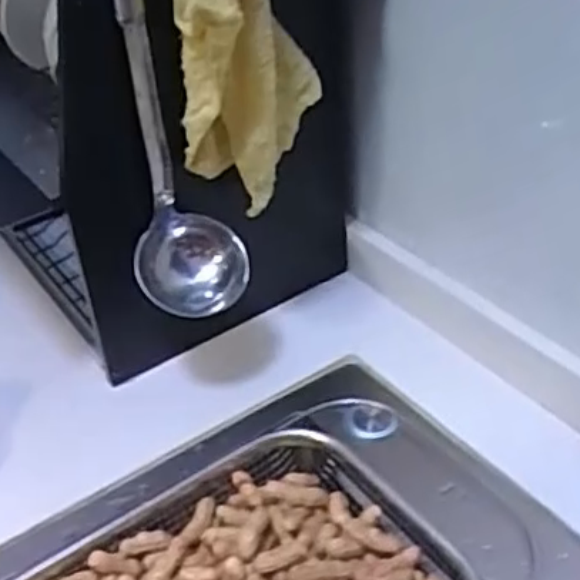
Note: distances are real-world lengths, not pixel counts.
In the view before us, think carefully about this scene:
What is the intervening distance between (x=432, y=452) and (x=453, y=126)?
0.304 meters

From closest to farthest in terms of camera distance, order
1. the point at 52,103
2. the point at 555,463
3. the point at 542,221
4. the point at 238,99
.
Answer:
the point at 238,99 → the point at 555,463 → the point at 52,103 → the point at 542,221

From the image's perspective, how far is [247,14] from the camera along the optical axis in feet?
1.741

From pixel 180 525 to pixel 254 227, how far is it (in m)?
0.340

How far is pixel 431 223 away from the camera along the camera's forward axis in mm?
868

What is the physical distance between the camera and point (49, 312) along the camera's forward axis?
78.3 centimetres

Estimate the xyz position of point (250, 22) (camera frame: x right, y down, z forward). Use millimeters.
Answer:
(-26, -177, 534)

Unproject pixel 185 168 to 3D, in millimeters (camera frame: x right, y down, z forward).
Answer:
(-77, -90, 607)

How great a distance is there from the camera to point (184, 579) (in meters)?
0.569

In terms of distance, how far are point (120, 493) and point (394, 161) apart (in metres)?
0.401

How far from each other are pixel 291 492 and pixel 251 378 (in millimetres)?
107

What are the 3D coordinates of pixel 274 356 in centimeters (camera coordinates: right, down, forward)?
(-1.3, 5.6, 69.3)

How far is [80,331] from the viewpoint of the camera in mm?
742

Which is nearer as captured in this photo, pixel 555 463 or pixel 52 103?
pixel 555 463

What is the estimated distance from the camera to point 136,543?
0.581 meters

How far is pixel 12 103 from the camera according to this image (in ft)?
2.467

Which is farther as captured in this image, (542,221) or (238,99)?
(542,221)

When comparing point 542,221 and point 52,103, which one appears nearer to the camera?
point 52,103

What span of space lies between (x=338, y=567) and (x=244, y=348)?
211 mm

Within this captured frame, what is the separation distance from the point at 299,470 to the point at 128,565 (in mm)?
140

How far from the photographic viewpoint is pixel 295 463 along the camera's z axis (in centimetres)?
63.3

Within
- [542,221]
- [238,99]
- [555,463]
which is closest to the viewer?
[238,99]

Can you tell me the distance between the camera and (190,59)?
0.555m
